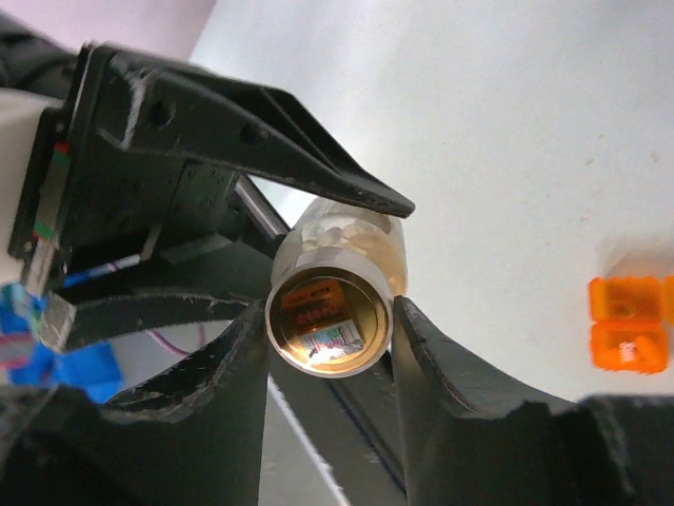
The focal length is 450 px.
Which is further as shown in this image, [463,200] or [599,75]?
[463,200]

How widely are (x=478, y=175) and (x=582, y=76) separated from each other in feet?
0.323

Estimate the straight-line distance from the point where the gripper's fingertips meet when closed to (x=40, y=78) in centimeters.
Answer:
12.4

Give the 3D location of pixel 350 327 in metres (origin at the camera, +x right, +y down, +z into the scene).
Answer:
(0.003, 0.018, 0.112)

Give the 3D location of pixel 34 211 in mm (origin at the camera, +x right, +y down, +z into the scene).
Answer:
(-87, -12, 128)

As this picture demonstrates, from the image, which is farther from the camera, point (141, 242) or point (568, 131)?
point (568, 131)

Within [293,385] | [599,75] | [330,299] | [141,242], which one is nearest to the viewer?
[293,385]

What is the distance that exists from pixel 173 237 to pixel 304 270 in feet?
0.246

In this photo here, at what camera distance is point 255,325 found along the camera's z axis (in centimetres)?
12.6

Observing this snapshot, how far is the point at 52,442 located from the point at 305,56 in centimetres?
51.3

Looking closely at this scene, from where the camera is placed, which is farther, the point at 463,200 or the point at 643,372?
the point at 463,200

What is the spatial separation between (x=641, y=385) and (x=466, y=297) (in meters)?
0.129

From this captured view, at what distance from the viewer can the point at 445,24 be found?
0.391m

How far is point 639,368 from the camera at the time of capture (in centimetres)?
27.3

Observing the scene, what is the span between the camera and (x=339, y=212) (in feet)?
0.573

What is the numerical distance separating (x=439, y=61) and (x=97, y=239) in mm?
340

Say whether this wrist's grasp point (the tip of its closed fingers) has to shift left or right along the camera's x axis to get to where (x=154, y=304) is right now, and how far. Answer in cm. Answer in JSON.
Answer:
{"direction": "left", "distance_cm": 6.2}

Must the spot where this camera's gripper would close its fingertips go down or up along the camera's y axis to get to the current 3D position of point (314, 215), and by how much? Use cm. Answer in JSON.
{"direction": "up", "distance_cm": 3.2}

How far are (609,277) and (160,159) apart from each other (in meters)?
0.291

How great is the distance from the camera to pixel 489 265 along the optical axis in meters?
0.355

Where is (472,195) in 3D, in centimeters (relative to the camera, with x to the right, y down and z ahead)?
(10.9, -4.6, 36.7)

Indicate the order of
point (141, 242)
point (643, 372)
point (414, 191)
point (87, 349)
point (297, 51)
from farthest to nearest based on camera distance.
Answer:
point (87, 349), point (297, 51), point (414, 191), point (643, 372), point (141, 242)

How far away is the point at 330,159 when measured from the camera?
183 mm

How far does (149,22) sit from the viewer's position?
62.1cm

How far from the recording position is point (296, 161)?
0.508 ft

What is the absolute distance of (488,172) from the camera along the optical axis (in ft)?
1.180

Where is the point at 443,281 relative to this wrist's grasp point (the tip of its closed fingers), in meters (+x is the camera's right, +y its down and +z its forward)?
(0.090, 0.006, 0.228)
